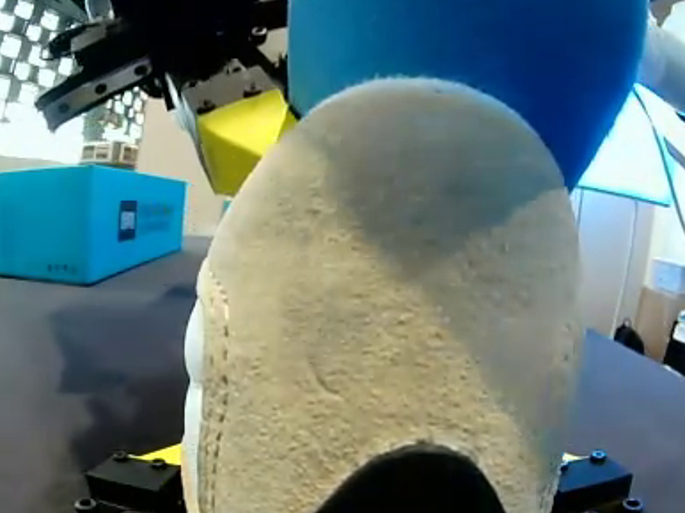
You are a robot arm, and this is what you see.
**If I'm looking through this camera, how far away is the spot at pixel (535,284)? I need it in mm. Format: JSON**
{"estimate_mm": 56}

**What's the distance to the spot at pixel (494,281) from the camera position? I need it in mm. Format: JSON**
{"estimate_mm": 56}

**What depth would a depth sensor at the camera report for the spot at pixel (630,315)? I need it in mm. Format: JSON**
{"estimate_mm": 2233}

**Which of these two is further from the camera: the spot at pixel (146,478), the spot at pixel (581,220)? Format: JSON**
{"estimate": "spot at pixel (581,220)"}

